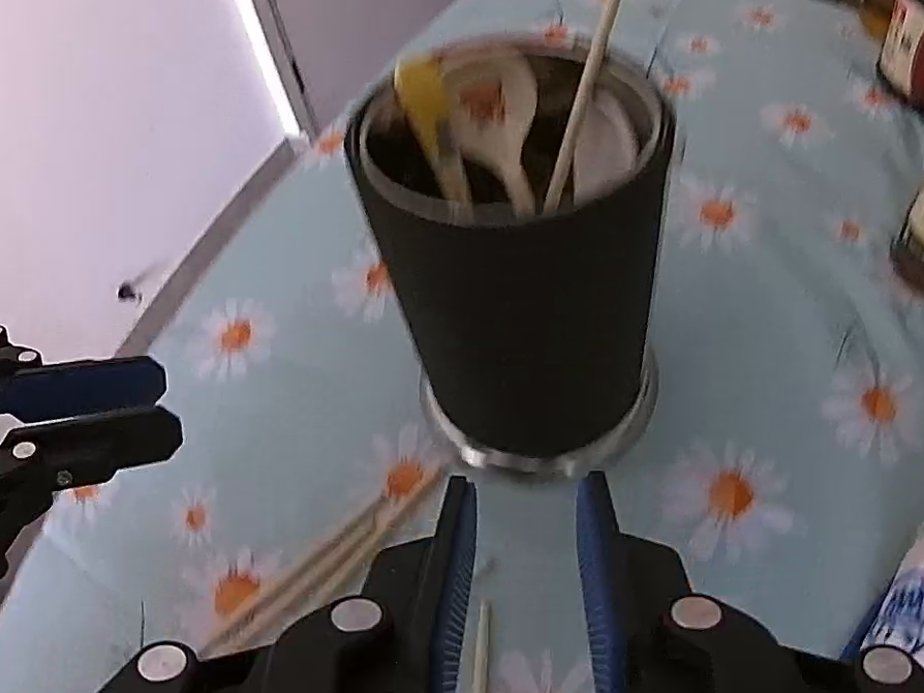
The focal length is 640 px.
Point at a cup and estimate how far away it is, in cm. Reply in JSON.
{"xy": [525, 318], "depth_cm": 20.0}
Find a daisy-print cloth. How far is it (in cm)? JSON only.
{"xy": [795, 453], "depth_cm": 28.6}
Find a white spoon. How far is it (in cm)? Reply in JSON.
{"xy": [496, 93], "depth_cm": 23.1}
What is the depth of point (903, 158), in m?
0.40
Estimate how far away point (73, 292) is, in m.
1.30
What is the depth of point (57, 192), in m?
1.16
